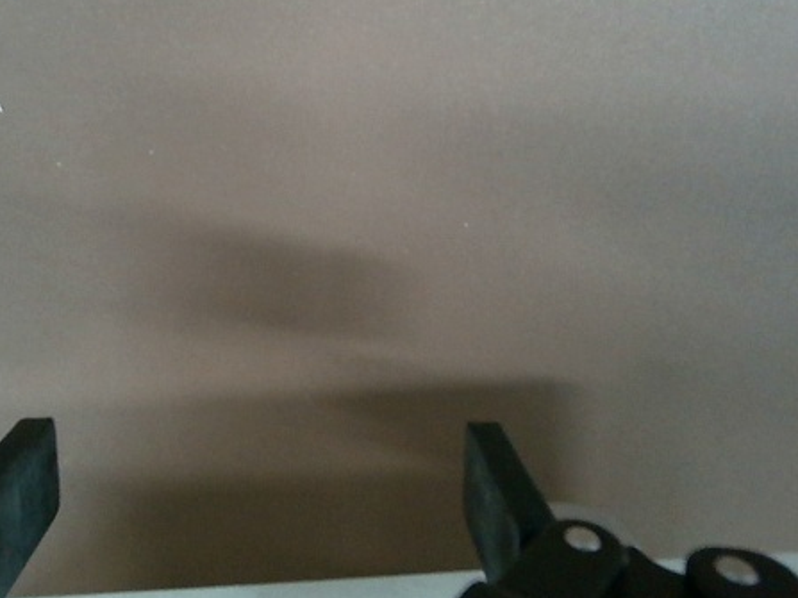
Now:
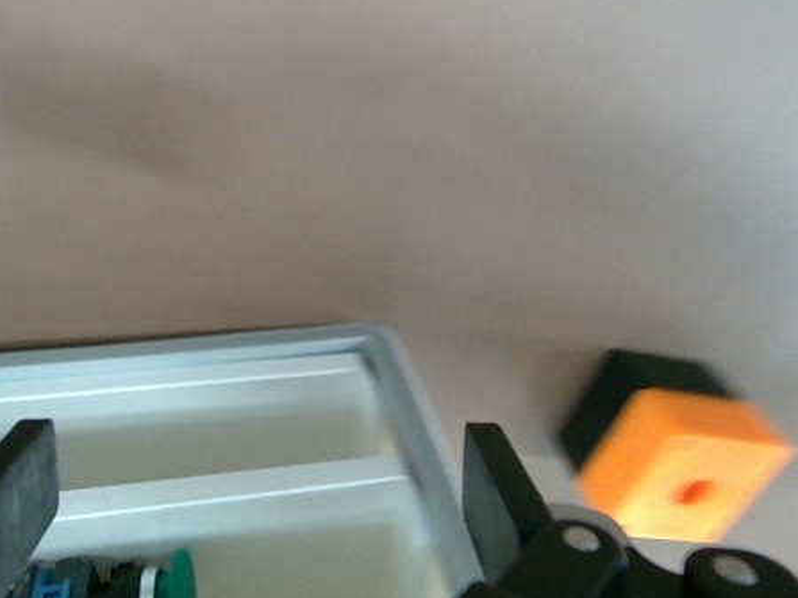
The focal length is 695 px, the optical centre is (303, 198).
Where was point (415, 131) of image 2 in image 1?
[699, 355]
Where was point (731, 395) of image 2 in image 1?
out of view
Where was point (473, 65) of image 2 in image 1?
[780, 264]
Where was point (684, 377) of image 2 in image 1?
out of view
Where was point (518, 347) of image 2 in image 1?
out of view
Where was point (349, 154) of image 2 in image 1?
[608, 389]
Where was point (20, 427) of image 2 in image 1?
on the gripper
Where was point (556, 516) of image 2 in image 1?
on the gripper
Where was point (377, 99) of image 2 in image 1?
[643, 317]
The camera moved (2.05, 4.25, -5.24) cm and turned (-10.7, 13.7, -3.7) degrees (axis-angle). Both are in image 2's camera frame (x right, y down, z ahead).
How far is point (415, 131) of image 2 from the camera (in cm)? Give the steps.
In image 1: (699, 355)
Lens distortion: small
Corrected for the turn = (699, 355) rotated by (10.7, -13.7, 3.7) degrees = (490, 231)
Disparity in y = 231 - 131 = 100 px
Pixels from centre = 231 - 198 = 33 px
Depth = (focal length · move down - pixels from centre · move ahead) / disparity = (695 · 4.25 - 33 · (-5.24)) / 100 = (2953.75 - (-172.92)) / 100 = 3126.67 / 100 = 31.3 cm
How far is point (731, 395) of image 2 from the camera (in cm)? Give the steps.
In image 1: out of view, so can't triangulate
Depth ≈ 38.6 cm
